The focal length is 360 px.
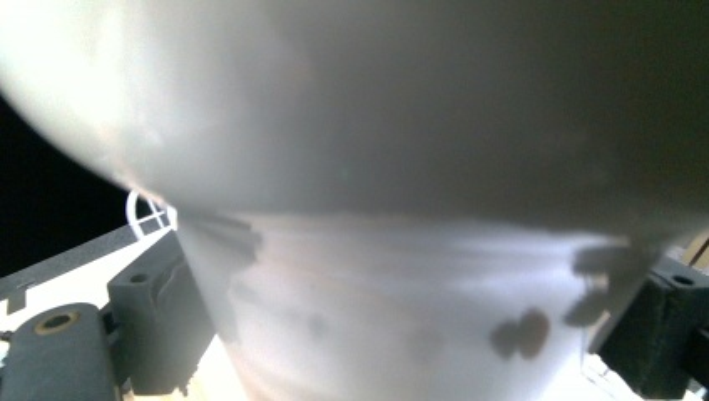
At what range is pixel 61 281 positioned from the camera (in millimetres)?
518

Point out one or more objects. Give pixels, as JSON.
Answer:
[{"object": "tumbler", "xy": [402, 251]}]

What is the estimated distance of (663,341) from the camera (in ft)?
0.214

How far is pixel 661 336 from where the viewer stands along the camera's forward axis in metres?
0.065

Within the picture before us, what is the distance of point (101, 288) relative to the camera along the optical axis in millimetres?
505

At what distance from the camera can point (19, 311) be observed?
47.4 cm
